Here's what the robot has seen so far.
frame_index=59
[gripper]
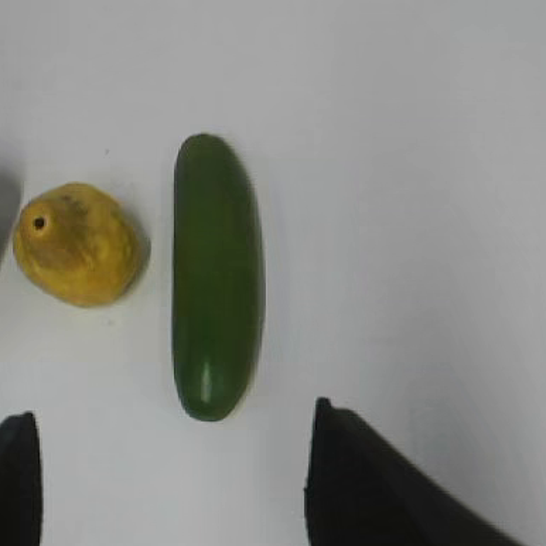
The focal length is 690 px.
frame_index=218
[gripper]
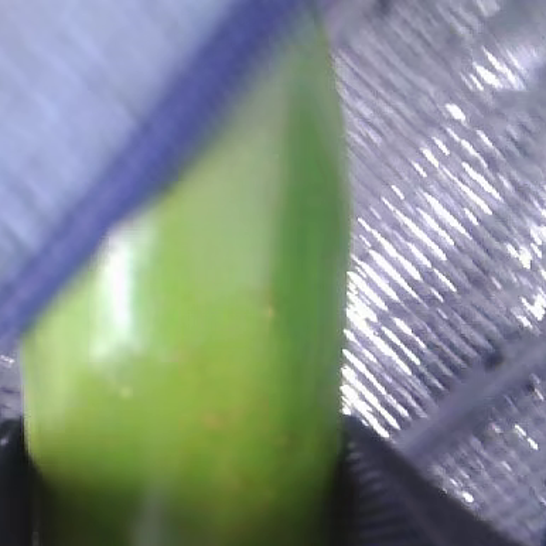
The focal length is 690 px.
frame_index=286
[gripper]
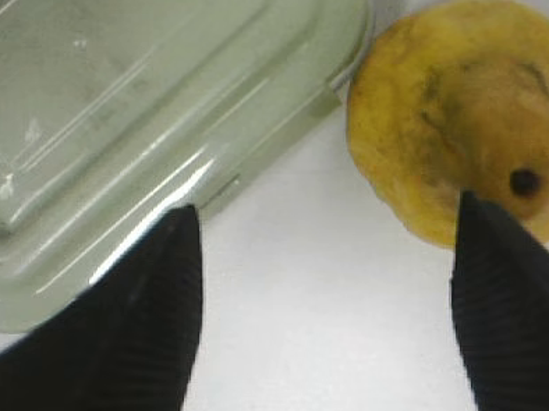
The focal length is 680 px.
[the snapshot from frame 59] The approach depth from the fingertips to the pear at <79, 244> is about 25 cm.
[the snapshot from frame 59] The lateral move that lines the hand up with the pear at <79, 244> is 5 cm to the left.
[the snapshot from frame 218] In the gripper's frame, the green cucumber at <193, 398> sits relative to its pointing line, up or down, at 2 cm up.
